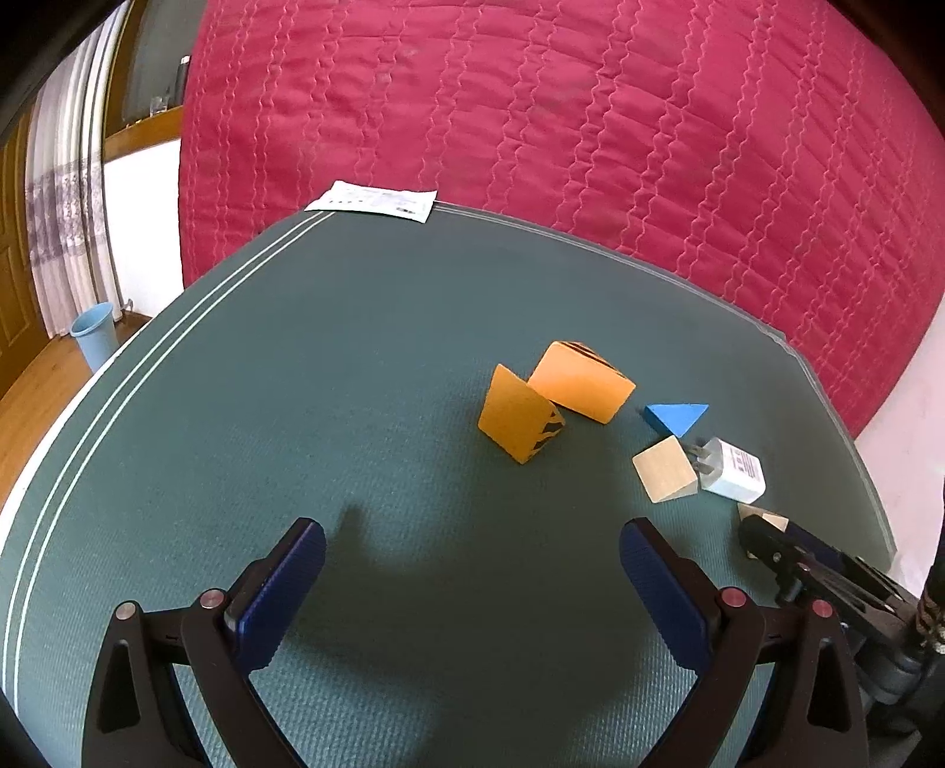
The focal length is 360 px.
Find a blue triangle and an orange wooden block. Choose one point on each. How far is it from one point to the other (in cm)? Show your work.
Blue triangle: pixel (677, 417), depth ≈ 18.2 cm
Orange wooden block: pixel (572, 374), depth ≈ 18.3 cm
Difference across the image ≈ 6.7 cm
Depth difference = 18.3 − 18.2 = 0.1 cm
Straight-line distance = √(difference across the image² + depth difference²) = √(6.7² + 0.1²) = 6.7 cm
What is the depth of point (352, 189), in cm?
40.2
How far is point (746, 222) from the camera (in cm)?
38.6
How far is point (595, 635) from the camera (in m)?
0.121
